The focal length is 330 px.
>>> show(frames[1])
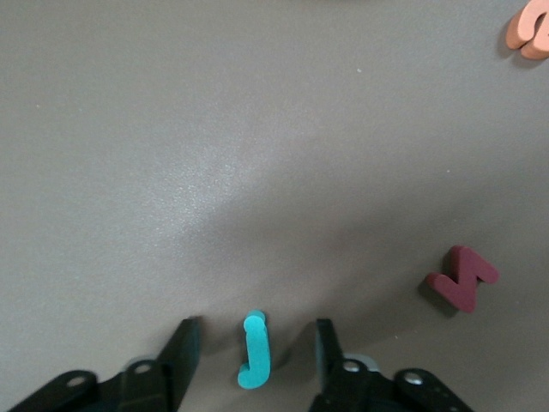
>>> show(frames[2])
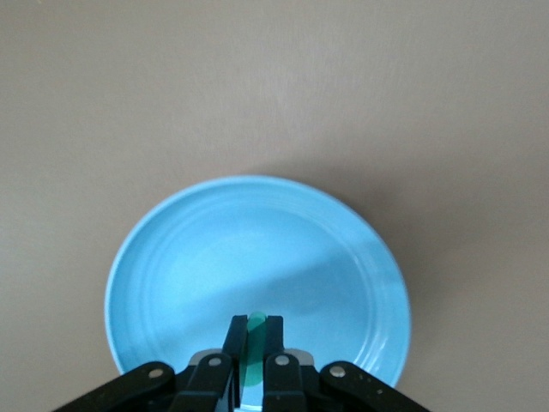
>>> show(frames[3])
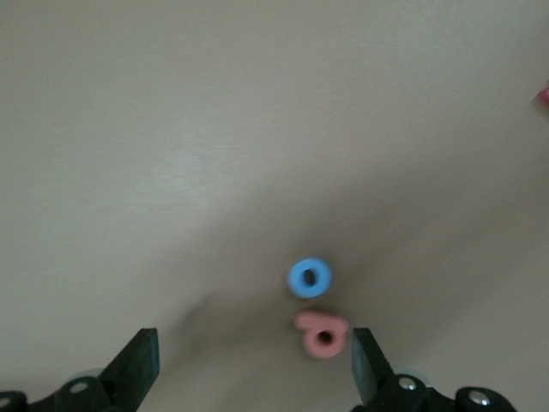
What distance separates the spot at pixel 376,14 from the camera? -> 216 millimetres
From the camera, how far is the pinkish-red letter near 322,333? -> 216 millimetres
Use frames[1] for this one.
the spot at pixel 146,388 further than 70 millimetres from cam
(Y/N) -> Y
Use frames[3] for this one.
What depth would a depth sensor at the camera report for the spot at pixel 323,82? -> 214 millimetres
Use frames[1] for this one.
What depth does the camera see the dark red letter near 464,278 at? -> 150 millimetres
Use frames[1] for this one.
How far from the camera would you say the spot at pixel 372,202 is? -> 156 millimetres
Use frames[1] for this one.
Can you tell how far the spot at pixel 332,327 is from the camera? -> 145 millimetres
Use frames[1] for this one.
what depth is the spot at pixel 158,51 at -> 156 millimetres
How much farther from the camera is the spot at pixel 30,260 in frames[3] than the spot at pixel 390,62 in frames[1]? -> 44 millimetres
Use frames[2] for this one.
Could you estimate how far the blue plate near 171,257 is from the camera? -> 227 millimetres
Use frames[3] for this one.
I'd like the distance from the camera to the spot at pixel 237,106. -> 209 millimetres
